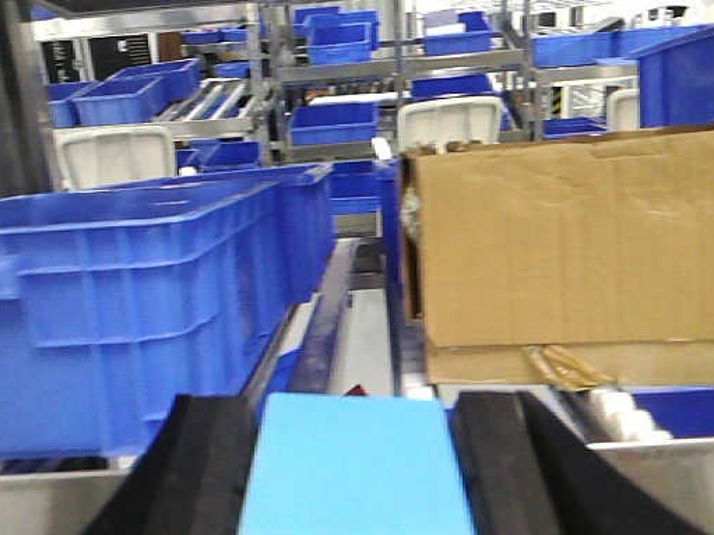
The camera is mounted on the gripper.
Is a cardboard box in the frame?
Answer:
yep
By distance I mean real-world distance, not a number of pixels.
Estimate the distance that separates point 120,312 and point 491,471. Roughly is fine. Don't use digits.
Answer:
three hundred seventy millimetres
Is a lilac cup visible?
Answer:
nope
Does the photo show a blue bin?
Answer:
yep
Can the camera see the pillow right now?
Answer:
nope
